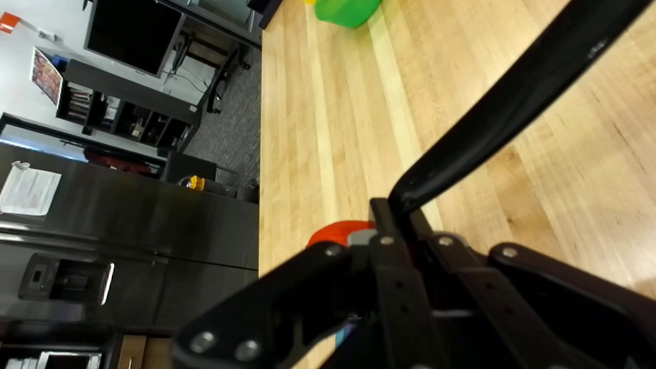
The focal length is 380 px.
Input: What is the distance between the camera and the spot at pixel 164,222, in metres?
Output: around 2.448 metres
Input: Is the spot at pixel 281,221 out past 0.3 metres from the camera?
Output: yes
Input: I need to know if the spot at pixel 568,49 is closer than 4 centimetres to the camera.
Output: no
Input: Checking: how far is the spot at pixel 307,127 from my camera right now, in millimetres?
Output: around 571 millimetres
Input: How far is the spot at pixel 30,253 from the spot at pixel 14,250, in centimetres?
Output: around 7.0 centimetres
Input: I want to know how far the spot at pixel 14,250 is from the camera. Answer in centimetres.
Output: around 190.1 centimetres
